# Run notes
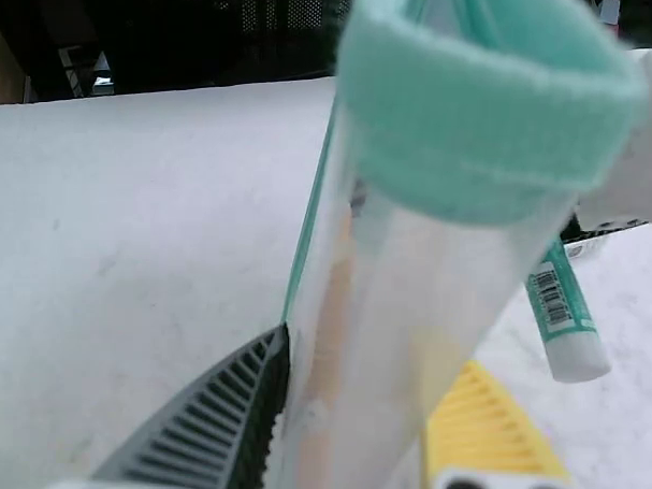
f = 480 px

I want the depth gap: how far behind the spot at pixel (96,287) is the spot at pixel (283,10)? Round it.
10 in
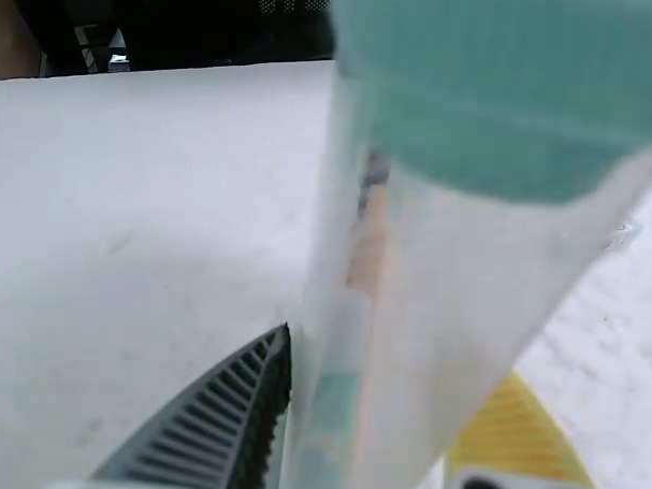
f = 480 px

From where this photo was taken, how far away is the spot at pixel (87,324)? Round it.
10 in
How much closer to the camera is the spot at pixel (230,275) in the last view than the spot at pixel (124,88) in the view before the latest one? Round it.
13 in
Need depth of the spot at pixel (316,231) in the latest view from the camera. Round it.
12 in
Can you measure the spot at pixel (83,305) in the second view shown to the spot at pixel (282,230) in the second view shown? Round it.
5 in
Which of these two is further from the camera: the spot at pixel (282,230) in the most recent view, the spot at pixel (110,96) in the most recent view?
the spot at pixel (110,96) in the most recent view
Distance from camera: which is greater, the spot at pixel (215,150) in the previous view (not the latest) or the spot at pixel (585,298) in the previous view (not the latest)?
the spot at pixel (215,150) in the previous view (not the latest)
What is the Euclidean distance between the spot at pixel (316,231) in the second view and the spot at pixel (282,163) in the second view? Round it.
3 in
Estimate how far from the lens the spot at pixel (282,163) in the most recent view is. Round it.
14 in
